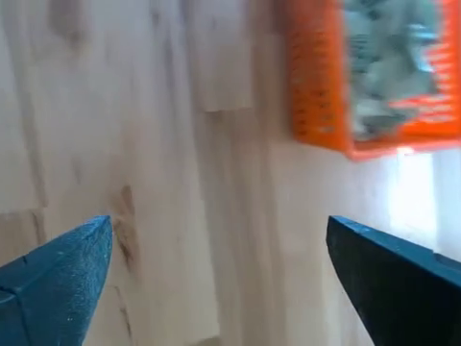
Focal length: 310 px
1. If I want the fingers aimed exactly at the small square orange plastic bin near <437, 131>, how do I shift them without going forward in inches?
It needs 6.0 inches right and 0.4 inches up.
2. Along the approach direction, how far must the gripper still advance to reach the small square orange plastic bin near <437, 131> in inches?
Estimated 4.2 inches.
